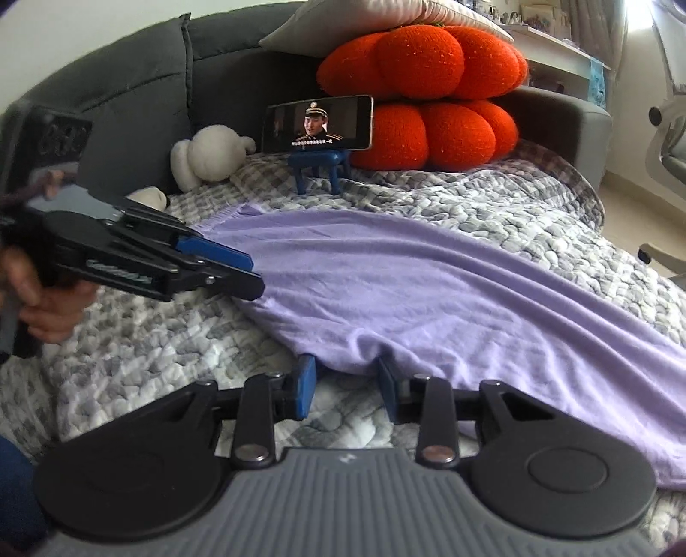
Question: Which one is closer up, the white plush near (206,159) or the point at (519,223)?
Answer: The point at (519,223).

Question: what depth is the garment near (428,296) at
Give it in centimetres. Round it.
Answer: 21 cm.

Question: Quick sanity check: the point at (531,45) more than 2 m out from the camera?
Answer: No.

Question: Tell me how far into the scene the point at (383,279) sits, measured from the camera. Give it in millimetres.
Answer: 220 mm.

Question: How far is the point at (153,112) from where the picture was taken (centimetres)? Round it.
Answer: 52 cm.

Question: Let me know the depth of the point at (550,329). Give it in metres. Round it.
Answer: 0.17 m.

